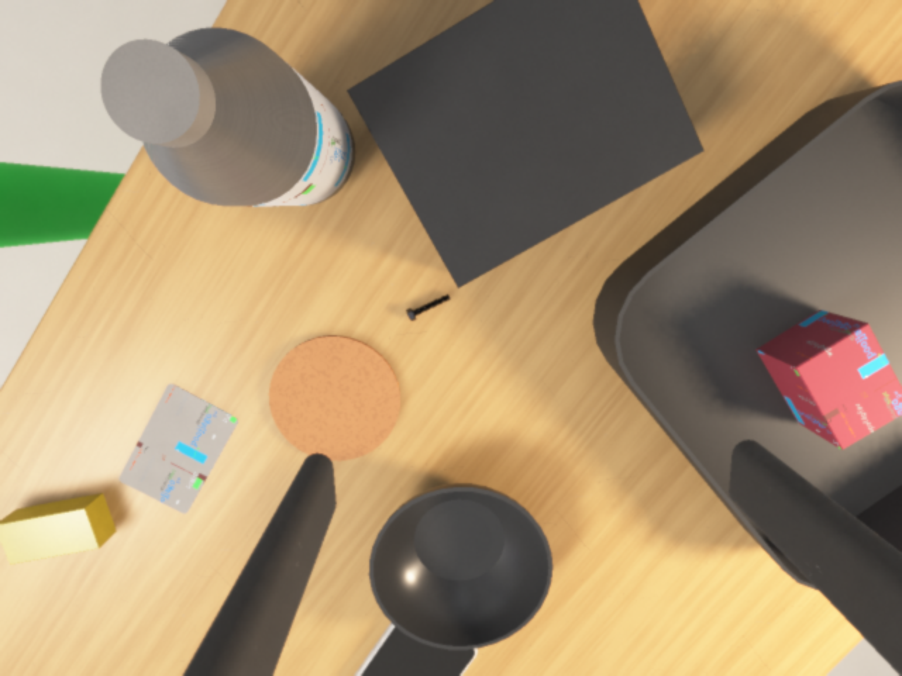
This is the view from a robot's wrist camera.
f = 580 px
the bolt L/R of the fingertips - Left
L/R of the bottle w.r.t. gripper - Left
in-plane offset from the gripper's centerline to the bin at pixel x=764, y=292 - 19.4 cm to the right, 0.3 cm up
